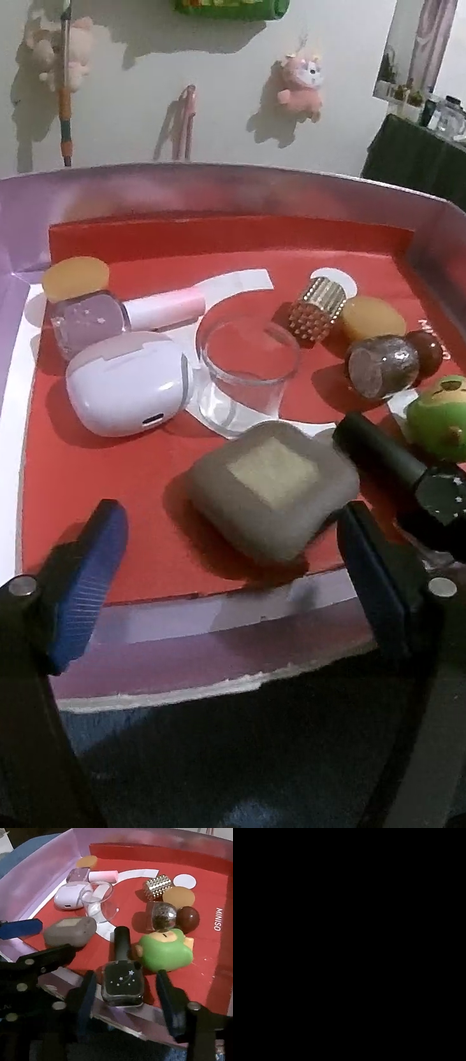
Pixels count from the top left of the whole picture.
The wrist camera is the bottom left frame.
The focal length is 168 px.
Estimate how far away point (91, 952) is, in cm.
17.2
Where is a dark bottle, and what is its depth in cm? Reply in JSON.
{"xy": [124, 982], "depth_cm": 12.5}
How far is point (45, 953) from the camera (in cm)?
12.1
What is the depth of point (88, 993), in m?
0.094
